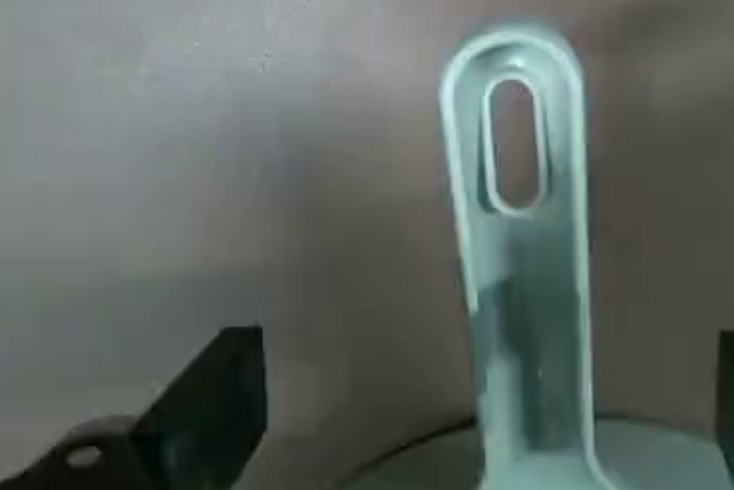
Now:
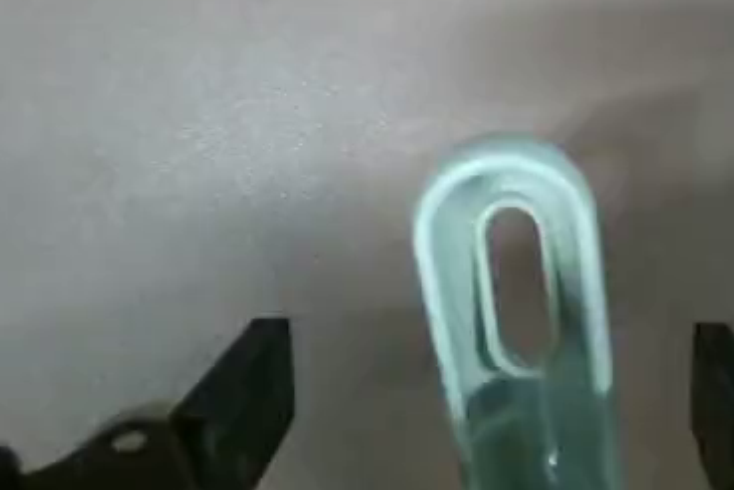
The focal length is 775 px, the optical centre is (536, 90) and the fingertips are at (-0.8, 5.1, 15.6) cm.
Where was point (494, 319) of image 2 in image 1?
[494, 172]
